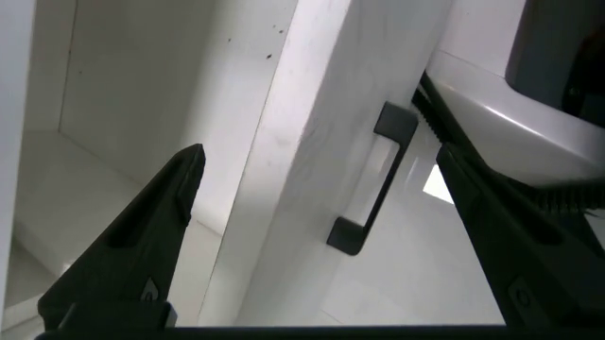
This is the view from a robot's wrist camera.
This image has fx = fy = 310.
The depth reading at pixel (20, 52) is 14.8 cm.
